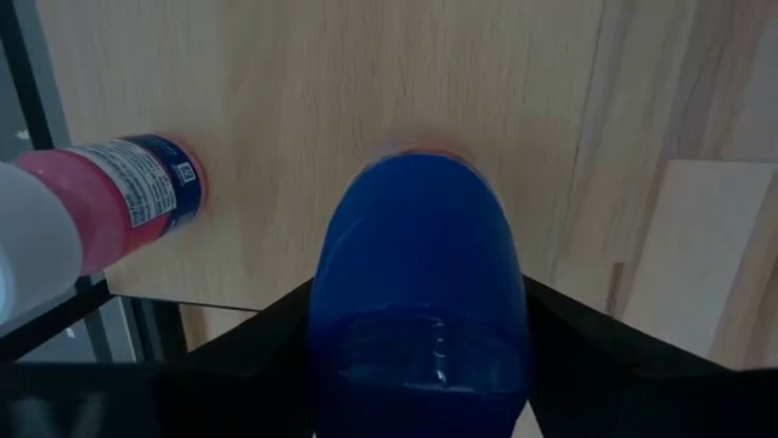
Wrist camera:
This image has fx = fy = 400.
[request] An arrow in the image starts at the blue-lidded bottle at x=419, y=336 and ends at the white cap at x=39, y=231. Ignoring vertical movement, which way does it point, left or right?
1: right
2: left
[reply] 2: left
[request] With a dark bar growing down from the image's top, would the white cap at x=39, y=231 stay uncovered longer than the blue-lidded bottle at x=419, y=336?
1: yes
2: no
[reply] 2: no
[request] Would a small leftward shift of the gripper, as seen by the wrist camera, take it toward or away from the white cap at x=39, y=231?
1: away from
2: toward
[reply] 2: toward
